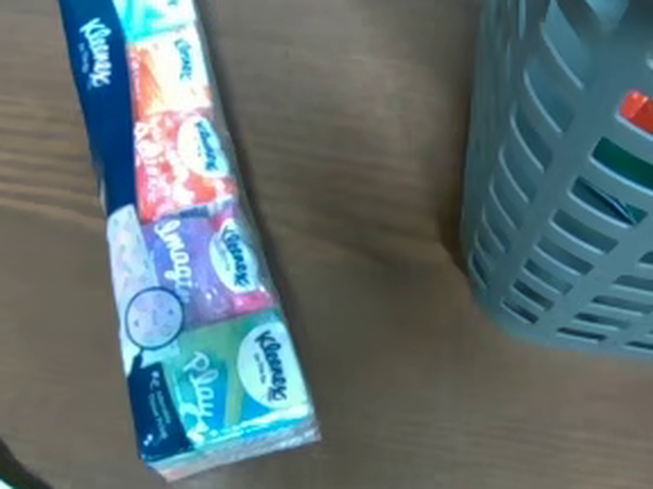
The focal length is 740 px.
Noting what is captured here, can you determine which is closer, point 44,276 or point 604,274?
point 604,274

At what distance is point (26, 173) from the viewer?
15.98 inches

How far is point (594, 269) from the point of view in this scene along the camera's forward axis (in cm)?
27.4

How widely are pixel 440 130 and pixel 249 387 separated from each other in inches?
8.17

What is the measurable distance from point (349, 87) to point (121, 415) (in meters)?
0.230

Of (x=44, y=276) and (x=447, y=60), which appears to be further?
(x=447, y=60)

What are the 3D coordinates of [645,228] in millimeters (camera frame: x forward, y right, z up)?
(239, 101, 5)

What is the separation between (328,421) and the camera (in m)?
0.356

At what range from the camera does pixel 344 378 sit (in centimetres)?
36.6

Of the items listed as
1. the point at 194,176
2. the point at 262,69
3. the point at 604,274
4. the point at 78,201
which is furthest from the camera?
the point at 262,69

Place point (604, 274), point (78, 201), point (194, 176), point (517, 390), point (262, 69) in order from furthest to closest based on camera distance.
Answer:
point (262, 69), point (78, 201), point (517, 390), point (194, 176), point (604, 274)

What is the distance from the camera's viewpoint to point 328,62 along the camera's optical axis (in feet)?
1.492

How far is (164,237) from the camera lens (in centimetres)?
32.7

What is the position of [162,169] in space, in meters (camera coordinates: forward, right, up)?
(0.340, -0.076, 0.035)

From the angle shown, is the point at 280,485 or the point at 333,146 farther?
the point at 333,146

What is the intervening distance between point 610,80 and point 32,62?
1.187 ft

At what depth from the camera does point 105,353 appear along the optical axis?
0.364 metres

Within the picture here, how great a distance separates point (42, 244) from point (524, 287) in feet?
0.808

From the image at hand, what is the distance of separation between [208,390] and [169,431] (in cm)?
2.2

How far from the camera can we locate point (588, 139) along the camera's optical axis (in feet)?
0.687

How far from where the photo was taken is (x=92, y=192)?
40.3cm

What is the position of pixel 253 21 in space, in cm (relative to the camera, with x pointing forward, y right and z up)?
(46.6, -4.6, 14.1)
